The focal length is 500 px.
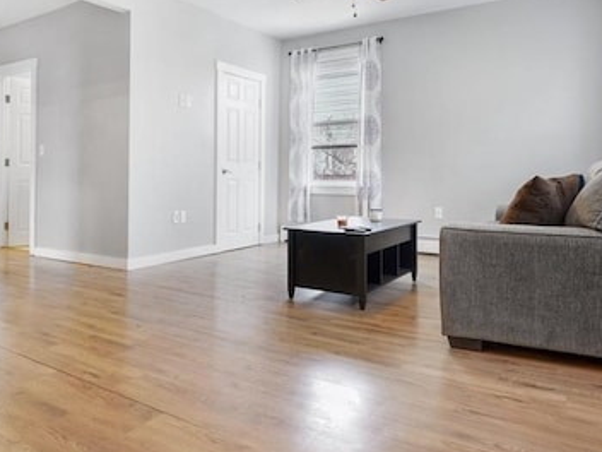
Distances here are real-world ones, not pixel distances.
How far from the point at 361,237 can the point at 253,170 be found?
305 cm

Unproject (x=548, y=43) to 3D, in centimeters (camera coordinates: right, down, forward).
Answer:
(226, -173, 514)

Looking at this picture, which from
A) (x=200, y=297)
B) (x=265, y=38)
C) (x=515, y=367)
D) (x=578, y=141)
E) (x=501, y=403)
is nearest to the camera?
(x=501, y=403)

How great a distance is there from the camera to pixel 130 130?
4.24 metres

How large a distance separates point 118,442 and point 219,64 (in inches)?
177

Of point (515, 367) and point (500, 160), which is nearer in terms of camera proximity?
point (515, 367)

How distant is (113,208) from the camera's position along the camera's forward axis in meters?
4.36

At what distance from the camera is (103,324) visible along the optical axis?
270 cm

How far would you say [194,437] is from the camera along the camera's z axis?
1.60m

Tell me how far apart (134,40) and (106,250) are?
1928mm

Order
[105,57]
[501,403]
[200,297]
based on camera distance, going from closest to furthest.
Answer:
1. [501,403]
2. [200,297]
3. [105,57]

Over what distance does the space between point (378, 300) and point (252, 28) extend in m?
3.74

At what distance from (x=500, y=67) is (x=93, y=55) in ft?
13.1

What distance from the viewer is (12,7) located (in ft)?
14.9

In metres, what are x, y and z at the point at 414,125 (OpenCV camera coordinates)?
(1.19, -1.11, 5.76)

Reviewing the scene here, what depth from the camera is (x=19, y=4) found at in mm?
4461

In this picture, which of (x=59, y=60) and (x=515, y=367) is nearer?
(x=515, y=367)

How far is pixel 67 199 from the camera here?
4664 mm

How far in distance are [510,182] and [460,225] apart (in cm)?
299

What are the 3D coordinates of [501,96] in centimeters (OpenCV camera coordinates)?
(193, -130, 537)

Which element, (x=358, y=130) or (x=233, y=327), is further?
(x=358, y=130)

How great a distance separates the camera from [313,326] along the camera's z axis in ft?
9.52

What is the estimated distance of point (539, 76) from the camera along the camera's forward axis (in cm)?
521
